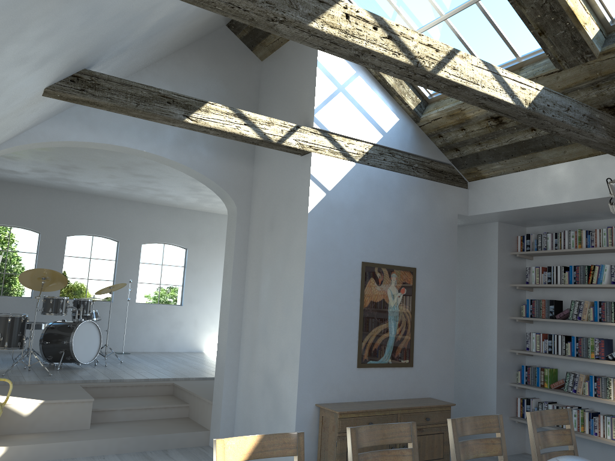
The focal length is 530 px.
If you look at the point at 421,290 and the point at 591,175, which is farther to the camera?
the point at 421,290

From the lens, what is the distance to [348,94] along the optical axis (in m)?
5.47

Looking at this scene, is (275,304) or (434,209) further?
(434,209)

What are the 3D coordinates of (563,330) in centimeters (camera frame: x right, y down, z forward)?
(300, 117, 625)

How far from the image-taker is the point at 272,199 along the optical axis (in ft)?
18.8

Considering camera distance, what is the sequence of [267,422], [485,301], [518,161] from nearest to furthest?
1. [267,422]
2. [518,161]
3. [485,301]

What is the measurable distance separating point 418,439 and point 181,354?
6.34 m

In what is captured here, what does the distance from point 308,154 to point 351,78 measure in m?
0.99

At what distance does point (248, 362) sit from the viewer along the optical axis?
5.74 m

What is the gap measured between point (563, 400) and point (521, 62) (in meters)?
3.85

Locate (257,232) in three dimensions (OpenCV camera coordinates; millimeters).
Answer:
(-561, 17, 5962)

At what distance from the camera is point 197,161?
19.3 ft

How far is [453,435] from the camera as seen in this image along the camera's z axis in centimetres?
313

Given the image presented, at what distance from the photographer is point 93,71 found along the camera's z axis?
4384 millimetres

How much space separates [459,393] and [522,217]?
235cm

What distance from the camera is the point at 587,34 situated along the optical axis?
411 cm

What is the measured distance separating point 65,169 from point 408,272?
18.2 feet

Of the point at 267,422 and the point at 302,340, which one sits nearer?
the point at 302,340

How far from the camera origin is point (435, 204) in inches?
236

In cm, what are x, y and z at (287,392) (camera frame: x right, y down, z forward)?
(-18, 152, 499)

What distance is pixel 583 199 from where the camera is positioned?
510 cm

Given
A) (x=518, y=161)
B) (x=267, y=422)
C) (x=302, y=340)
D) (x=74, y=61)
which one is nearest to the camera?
(x=74, y=61)

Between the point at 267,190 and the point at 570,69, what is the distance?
313cm
